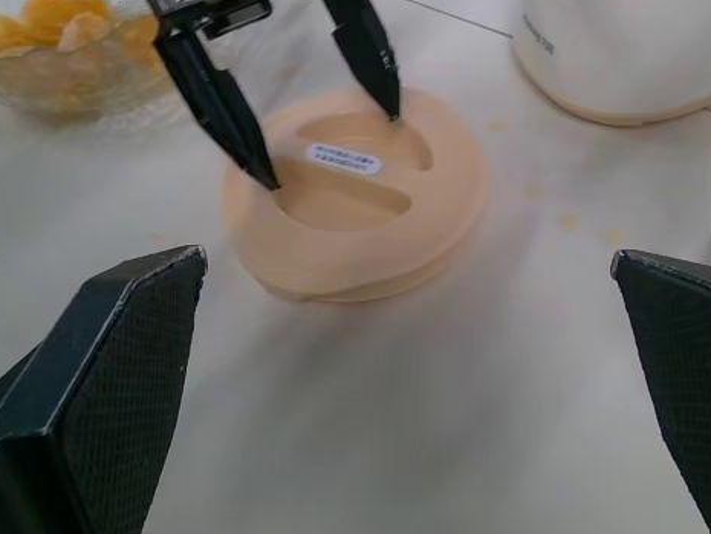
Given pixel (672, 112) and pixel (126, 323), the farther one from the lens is pixel (672, 112).
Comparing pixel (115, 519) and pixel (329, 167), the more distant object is pixel (329, 167).
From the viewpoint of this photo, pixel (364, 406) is 23.9cm away.
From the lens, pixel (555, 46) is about 31.7cm away.
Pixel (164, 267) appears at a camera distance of 8.7cm.
